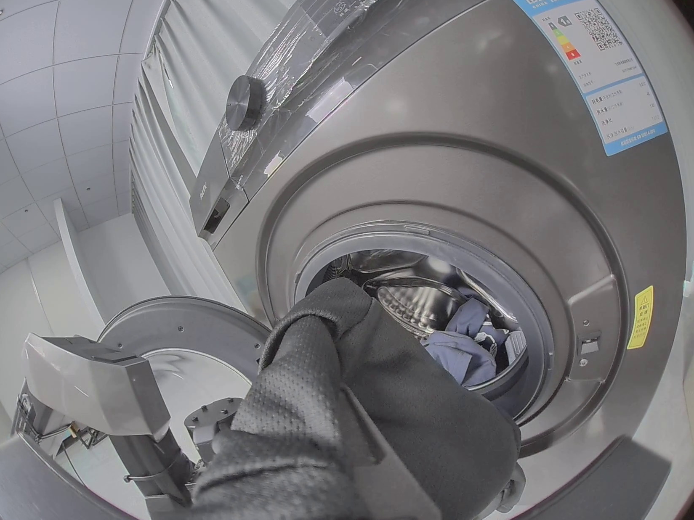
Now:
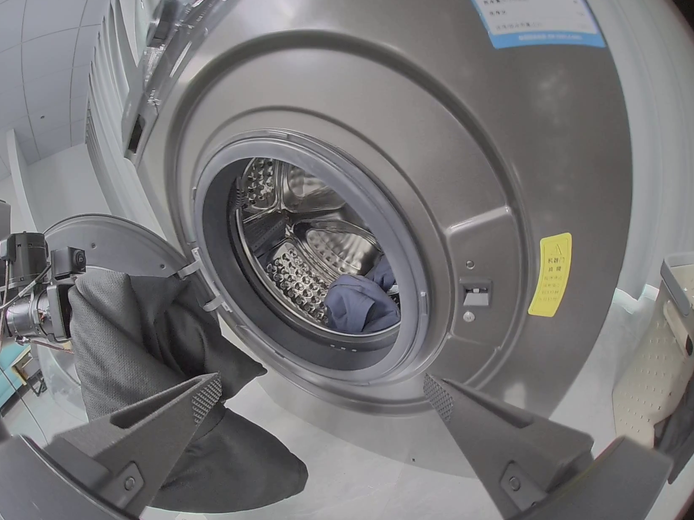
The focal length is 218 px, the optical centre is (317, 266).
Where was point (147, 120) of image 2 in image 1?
[232, 204]
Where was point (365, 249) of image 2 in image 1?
[435, 298]
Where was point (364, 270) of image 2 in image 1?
[441, 321]
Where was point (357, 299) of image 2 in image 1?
[455, 356]
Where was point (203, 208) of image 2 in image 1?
[306, 291]
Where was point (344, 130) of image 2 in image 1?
[481, 224]
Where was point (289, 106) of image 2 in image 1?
[421, 201]
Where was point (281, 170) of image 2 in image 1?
hidden
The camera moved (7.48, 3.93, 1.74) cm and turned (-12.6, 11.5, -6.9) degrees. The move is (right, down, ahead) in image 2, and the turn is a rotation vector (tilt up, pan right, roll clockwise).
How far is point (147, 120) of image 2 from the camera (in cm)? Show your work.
Same point in image 1: (232, 204)
Lens distortion: too large to triangulate
Estimated depth ~ 21.7 cm
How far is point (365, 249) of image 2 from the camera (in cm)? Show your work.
Same point in image 1: (435, 298)
Lens distortion: too large to triangulate
Estimated depth ~ 55.2 cm
